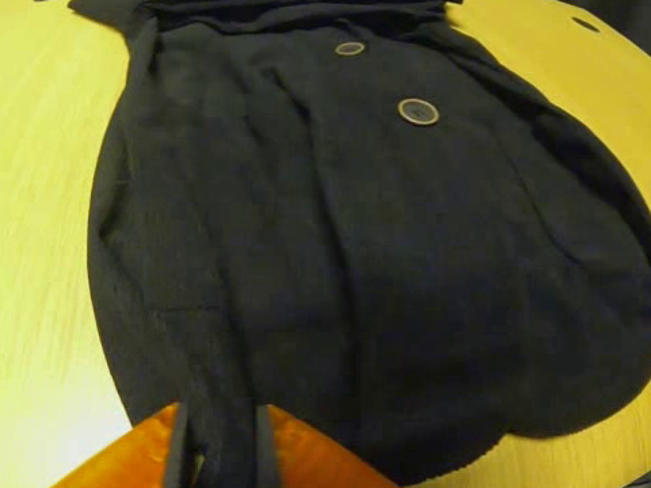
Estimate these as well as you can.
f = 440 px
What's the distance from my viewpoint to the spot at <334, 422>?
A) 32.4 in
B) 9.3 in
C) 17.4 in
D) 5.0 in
D
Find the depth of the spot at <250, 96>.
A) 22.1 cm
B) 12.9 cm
A
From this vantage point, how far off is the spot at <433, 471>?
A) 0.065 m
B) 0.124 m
B
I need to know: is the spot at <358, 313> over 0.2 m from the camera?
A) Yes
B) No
B
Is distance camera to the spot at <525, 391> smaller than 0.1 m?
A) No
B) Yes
A
